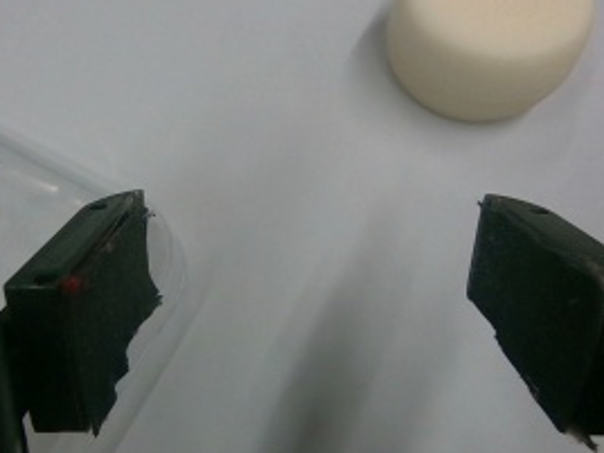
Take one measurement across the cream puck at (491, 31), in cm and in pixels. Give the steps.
Actual size ~ 6.3 cm
Opposite edges: (386, 31), (589, 31)
Size in the image = 589 - 386 = 203 px
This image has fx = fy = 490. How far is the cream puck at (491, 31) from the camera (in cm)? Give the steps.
Depth = focal length * actual size / size in the image = 490 * 6.3 / 203 = 15.2 cm
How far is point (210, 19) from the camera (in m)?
0.211
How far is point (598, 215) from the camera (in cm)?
16.4
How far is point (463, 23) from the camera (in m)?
0.153
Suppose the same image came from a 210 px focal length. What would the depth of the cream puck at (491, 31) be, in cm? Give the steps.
Depth = focal length * actual size / size in the image = 210 * 6.3 / 203 = 6.5 cm
